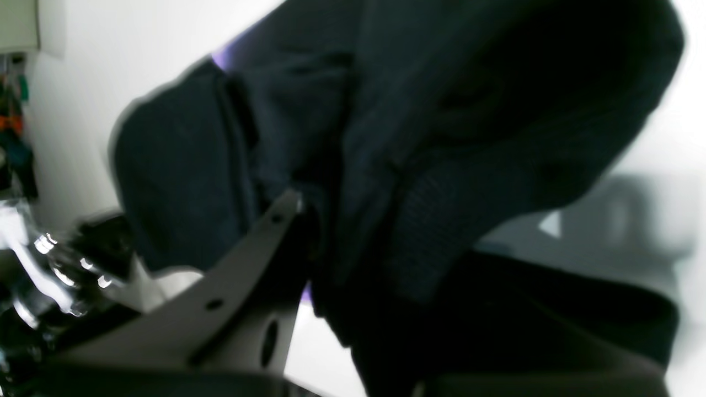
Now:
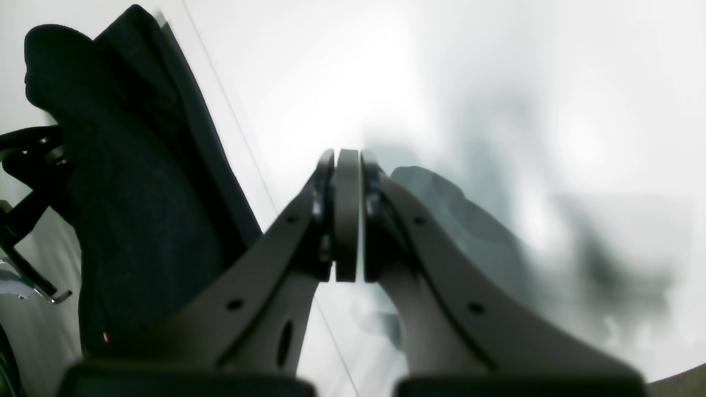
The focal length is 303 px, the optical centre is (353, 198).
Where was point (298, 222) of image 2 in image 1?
on the gripper
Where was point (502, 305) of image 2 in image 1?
on the gripper
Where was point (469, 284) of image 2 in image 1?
on the gripper
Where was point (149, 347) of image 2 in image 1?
on the gripper
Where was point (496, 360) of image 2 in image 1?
on the gripper
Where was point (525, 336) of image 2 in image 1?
on the gripper
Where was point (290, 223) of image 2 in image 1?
on the gripper
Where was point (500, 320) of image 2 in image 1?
on the gripper
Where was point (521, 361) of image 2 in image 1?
on the gripper
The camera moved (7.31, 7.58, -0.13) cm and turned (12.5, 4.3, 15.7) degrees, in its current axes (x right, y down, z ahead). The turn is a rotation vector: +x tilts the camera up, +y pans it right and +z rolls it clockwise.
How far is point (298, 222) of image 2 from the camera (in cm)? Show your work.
Match in image 1: it moves with the camera, so can't triangulate
Depth ≈ 8.5 cm
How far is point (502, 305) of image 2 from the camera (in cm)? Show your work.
Match in image 1: it moves with the camera, so can't triangulate
Depth ≈ 6.0 cm
